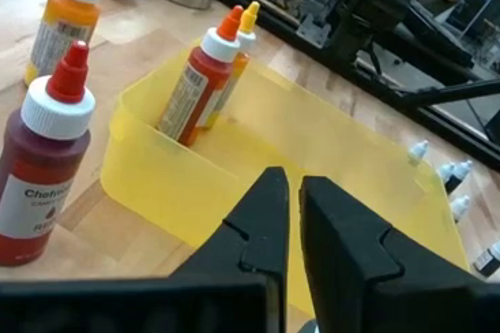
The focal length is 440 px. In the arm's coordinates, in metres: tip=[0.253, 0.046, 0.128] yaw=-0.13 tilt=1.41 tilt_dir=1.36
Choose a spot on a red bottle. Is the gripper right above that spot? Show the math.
Red bottle: pixel (37, 176)
Going straight down, the gripper lands: below the picture
Offset right in the picture ≈ -0.073 m
Offset up in the picture ≈ 0.069 m
Picture right, in the arm's axes = (cos(yaw), sin(yaw)) = (cos(-0.13), sin(-0.13)) = (0.992, -0.130)
Picture up, in the arm's axes = (-sin(yaw), cos(yaw)) = (0.130, 0.992)
Move = offset right × picture right + offset up × picture up = -0.073 × (0.992, -0.130) + 0.069 × (0.130, 0.992) = (-0.063, 0.078) m
Goal = tip + move = (0.253, 0.046) + (-0.063, 0.078) = (0.190, 0.124) m
Distance to move = √((-0.063)² + 0.078²) = 0.100 m
Lined up (within 0.02 m)? 0.100 ≥ 0.02, so no
